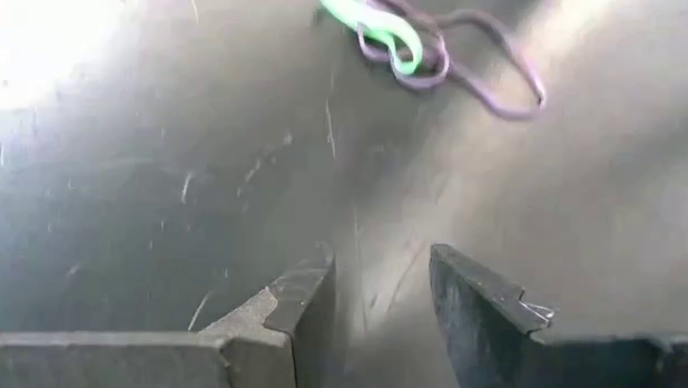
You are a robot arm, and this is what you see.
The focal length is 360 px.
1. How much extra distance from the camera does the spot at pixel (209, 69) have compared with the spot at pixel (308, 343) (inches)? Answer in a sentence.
The camera's distance to the spot at pixel (209, 69) is greater than its distance to the spot at pixel (308, 343) by 5.0 in.
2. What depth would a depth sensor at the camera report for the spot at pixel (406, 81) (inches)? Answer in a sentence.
Judging by eye, the spot at pixel (406, 81) is 8.4 in from the camera.
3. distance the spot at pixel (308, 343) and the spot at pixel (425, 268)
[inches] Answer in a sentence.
The spot at pixel (308, 343) and the spot at pixel (425, 268) are 4.8 in apart.
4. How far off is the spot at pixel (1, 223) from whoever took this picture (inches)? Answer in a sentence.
Looking through the camera, the spot at pixel (1, 223) is about 6.3 in away.
